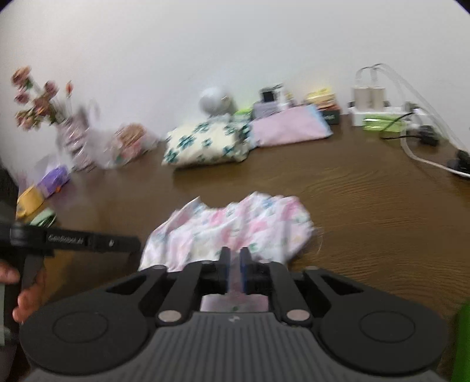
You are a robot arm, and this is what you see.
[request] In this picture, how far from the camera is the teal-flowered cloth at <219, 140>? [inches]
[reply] 14.2 inches
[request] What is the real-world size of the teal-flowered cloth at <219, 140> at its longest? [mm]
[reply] 155 millimetres
